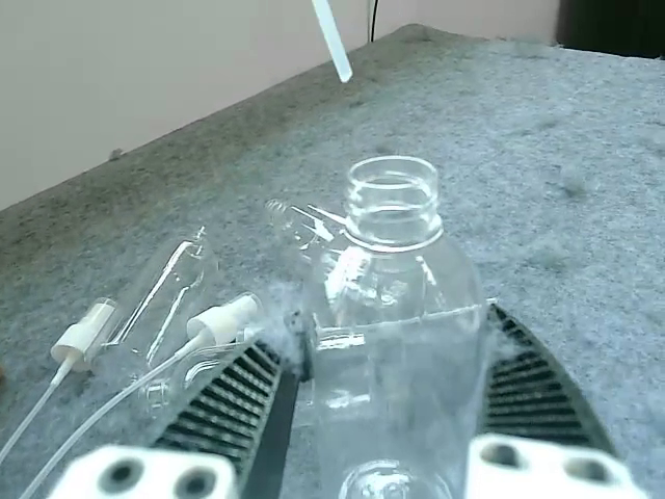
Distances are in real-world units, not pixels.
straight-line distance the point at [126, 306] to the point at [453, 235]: 22.3 cm
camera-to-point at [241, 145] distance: 46.4 cm
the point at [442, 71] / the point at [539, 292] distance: 36.8 cm
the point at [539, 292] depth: 27.5 cm
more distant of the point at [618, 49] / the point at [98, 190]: The point at [618, 49]
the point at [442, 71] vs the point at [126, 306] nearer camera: The point at [126, 306]
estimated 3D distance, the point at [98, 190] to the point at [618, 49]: 108.3 cm
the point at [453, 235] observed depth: 32.3 cm
